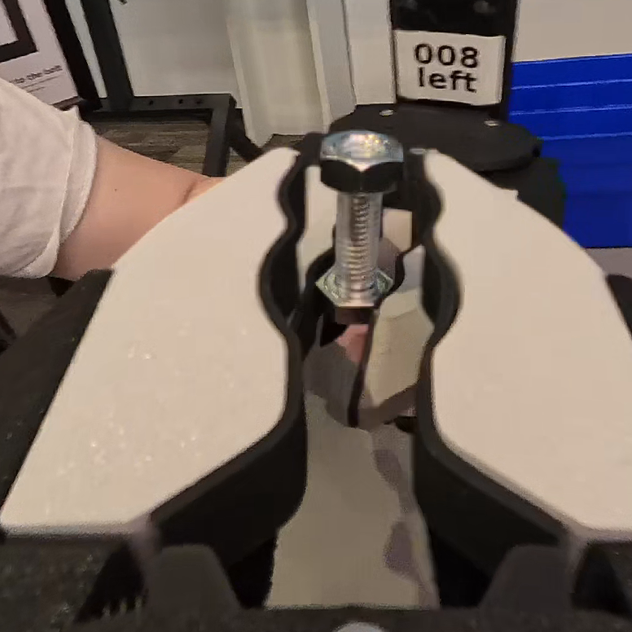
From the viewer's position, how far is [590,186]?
18.40 inches

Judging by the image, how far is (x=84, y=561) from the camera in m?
0.07

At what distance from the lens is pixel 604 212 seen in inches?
18.89

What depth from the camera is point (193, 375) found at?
3.16 inches

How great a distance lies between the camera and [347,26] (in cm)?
281.4

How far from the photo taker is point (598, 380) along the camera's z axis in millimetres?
77

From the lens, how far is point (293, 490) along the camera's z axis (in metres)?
0.08

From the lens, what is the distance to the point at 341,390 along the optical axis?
0.18 meters
